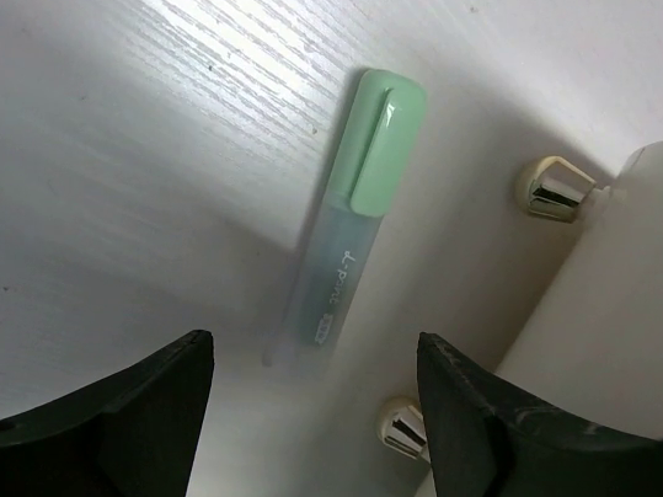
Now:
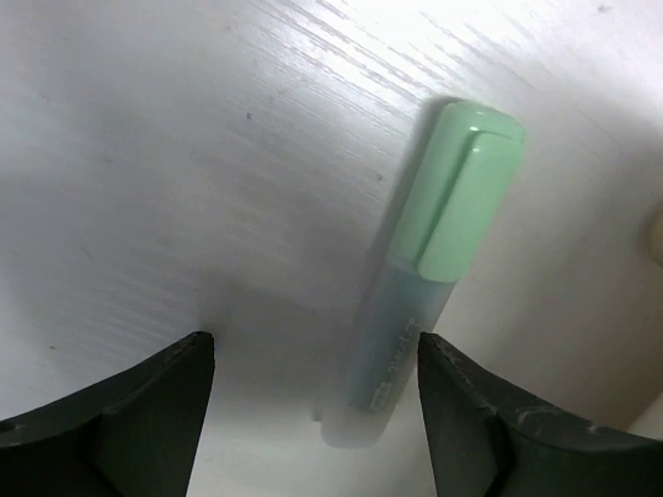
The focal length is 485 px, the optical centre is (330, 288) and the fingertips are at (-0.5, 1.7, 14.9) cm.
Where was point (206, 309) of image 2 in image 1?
[165, 249]
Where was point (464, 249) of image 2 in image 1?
[387, 189]
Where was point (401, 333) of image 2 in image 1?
[339, 266]
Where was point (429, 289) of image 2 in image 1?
[361, 224]
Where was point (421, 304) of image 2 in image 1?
[355, 237]
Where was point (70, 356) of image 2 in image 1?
[24, 298]
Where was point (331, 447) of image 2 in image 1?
[281, 385]
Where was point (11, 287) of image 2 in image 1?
out of view
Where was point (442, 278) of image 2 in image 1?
[371, 213]
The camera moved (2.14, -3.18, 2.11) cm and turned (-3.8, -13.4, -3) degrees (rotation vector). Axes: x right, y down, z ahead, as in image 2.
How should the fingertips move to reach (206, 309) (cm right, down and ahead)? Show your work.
In image 1: (165, 249)
Lens distortion: small
With the camera's turn undone = (165, 249) rotated by (3.8, 13.4, 3) degrees = (286, 214)
Parallax in y = 214 - 309 = -95 px
Pixels from centre = 214 - 288 = -74 px
Depth = (focal length · move down - pixels from centre · move ahead) / parallax = (485 · (-3.18) - (-74) · 2.11) / (-95) = (-1542.3 - (-156.14)) / (-95) = -1386.16 / (-95) = 14.6 cm
Right of the camera = (x - centre x) · depth / focal length = (206 - 330) · 14.6 / 485 = -3.7 cm
Down from the camera = (y - centre y) · depth / focal length = (309 - 288) · 14.6 / 485 = 0.6 cm
Offset = (right, down, depth) - fingertips = (-3.7, 0.6, 14.6) - (-0.5, 1.7, 14.9) = (-3.2, -1.1, -0.3) cm
Is that point where the fingertips would close? maybe
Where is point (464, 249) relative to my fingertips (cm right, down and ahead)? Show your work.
In image 1: (387, 189)
Lens distortion: small
With the camera's turn undone = (387, 189) rotated by (3.8, 13.4, 3) degrees = (516, 154)
Parallax in y = 154 - 249 = -95 px
Pixels from centre = 154 - 288 = -134 px
Depth = (focal length · move down - pixels from centre · move ahead) / parallax = (485 · (-3.18) - (-134) · 2.11) / (-95) = (-1542.3 - (-282.74)) / (-95) = -1259.56 / (-95) = 13.3 cm
Right of the camera = (x - centre x) · depth / focal length = (464 - 330) · 13.3 / 485 = 3.7 cm
Down from the camera = (y - centre y) · depth / focal length = (249 - 288) · 13.3 / 485 = -1.1 cm
Offset = (right, down, depth) - fingertips = (3.7, -1.1, 13.3) - (-0.5, 1.7, 14.9) = (4.2, -2.8, -1.6) cm
Is that point where the fingertips would close? no
